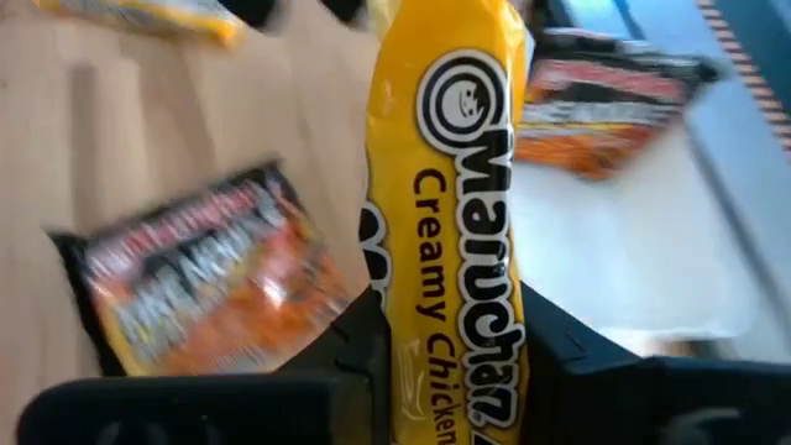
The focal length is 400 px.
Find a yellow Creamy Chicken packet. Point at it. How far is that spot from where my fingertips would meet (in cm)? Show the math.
Where the fingertips would meet: at (442, 291), depth ≈ 10.9 cm
Yellow Creamy Chicken packet: at (449, 76), depth ≈ 6.5 cm
Ahead = object depth - fingertip depth = 6.5 - 10.9 = -4.4 cm
Right of the fingertips ≈ -0.3 cm
Down from the fingertips ≈ -4.2 cm
Total distance = √(ahead² + right² + down²) = √((-4.4)² + (-0.3)² + (-4.2)²) = 6.1 cm
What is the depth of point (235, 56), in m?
0.313
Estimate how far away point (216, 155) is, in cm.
28.3
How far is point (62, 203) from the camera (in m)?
0.251
